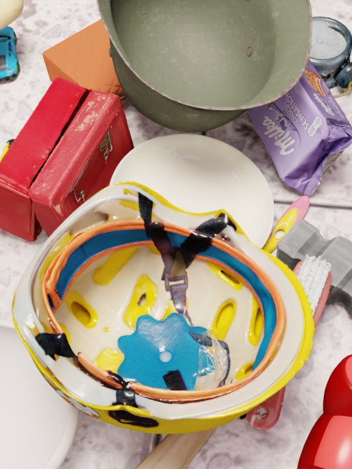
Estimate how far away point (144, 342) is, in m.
0.456
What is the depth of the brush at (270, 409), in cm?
55.0
